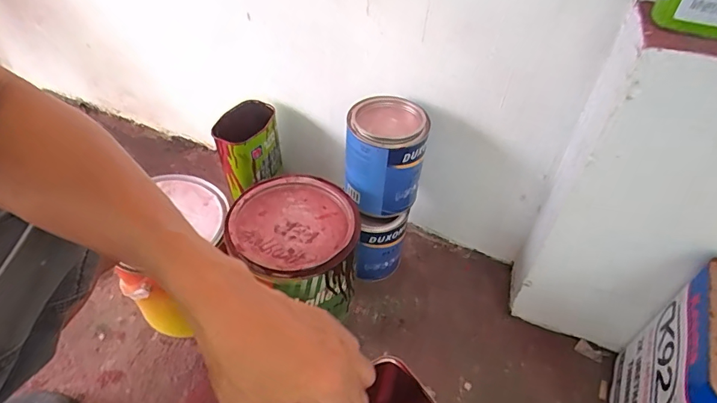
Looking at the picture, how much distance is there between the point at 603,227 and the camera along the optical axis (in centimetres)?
52.2

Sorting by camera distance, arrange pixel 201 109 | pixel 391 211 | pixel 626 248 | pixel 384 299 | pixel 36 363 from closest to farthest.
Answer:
pixel 36 363 < pixel 626 248 < pixel 391 211 < pixel 384 299 < pixel 201 109

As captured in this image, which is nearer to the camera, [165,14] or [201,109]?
[165,14]

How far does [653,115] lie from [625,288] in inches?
9.42

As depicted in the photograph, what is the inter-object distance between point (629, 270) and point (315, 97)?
480 millimetres

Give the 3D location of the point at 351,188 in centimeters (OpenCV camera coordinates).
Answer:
(-1.0, -1.8, 63.1)

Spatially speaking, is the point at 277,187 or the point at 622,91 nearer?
the point at 622,91

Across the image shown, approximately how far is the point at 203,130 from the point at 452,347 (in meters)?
0.584

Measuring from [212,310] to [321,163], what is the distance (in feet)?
1.646

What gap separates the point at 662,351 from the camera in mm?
496

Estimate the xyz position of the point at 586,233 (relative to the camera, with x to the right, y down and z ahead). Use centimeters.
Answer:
(27.1, 3.8, 53.7)

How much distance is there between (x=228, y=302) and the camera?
0.286 m

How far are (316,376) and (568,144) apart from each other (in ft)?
1.435

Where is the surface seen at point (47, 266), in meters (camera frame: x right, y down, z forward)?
(-0.240, 0.050, 0.349)

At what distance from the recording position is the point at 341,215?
567mm

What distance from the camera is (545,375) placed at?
622 millimetres

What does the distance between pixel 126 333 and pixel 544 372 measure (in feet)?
1.923

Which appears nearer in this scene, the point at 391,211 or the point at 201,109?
the point at 391,211

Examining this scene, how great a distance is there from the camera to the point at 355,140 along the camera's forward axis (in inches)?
21.96

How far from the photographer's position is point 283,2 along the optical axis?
637 millimetres

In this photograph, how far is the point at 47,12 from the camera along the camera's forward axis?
2.784 ft

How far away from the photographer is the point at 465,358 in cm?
63.5

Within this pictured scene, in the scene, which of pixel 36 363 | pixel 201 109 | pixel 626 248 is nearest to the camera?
pixel 36 363
